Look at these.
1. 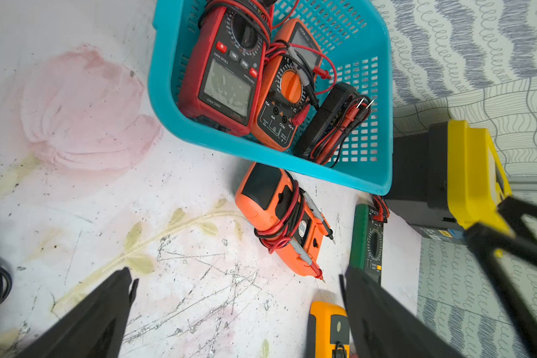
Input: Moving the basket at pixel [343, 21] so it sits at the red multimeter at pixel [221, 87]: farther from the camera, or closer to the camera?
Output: closer
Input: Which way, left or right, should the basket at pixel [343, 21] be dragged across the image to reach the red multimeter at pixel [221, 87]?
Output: left
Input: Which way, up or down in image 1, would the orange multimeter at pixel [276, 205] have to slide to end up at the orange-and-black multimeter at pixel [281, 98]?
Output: up
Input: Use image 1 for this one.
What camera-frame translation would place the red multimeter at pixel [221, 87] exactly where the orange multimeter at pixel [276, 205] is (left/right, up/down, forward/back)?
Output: right 6.4 cm, down 12.1 cm, forward 3.9 cm
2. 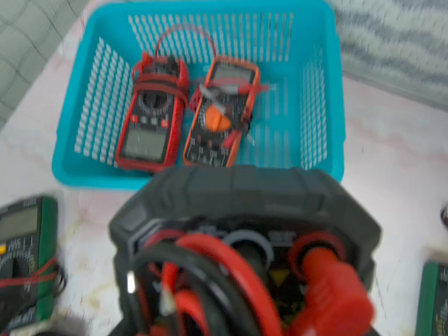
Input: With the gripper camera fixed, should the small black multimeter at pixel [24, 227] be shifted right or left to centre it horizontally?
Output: right
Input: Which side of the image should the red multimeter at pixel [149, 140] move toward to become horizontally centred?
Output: right
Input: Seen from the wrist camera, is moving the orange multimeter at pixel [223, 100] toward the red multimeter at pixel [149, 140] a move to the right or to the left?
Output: left
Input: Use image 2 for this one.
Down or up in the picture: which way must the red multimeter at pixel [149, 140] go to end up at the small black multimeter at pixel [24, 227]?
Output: down
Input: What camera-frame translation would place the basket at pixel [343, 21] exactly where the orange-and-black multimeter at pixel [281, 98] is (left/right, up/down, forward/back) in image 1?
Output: left 11.2 cm, down 13.0 cm, back 7.1 cm
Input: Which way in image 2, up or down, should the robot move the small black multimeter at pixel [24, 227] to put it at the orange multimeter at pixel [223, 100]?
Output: up
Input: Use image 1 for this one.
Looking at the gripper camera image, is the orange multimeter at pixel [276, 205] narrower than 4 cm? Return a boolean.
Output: false
